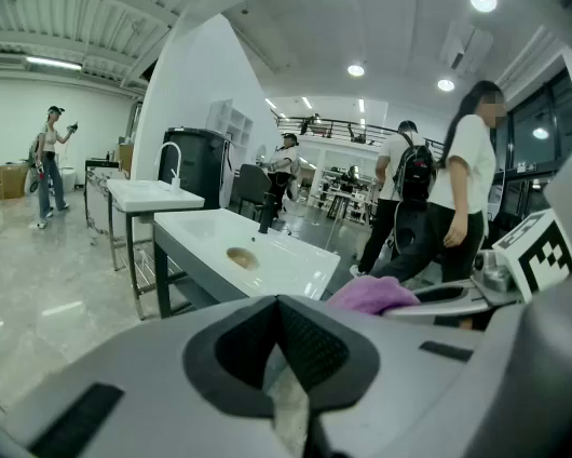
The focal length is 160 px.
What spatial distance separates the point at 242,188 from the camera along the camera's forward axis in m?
1.728

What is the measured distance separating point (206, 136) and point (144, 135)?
2.022ft

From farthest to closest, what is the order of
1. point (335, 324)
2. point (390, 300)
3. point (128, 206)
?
point (128, 206) → point (390, 300) → point (335, 324)

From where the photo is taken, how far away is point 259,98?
301.0 cm

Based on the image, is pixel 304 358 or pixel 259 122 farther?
pixel 259 122

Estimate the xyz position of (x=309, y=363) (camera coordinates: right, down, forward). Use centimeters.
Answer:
(1.3, 7.3, 7.6)

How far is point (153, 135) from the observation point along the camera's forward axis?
3.631 feet

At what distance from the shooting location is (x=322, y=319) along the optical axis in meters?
0.078

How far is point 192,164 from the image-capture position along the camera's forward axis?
1218mm

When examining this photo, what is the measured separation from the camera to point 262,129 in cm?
344.3

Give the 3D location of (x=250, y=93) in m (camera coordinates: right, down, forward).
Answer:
(-0.704, -2.846, 2.719)

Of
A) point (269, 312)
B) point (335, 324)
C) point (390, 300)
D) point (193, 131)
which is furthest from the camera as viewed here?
point (193, 131)

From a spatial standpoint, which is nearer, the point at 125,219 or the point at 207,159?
the point at 125,219

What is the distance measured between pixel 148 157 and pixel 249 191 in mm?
1087

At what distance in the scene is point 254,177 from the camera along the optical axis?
1.623m

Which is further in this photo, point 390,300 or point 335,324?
point 390,300

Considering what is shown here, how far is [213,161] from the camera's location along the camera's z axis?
52.99 inches

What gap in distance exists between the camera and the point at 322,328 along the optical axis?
0.071m

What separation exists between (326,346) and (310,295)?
0.336m

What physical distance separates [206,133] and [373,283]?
5.023 feet

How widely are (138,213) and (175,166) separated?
0.847 meters

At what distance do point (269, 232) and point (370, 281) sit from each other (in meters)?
0.553

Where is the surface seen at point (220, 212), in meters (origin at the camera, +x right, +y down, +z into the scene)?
(-0.342, -0.086, 0.810)
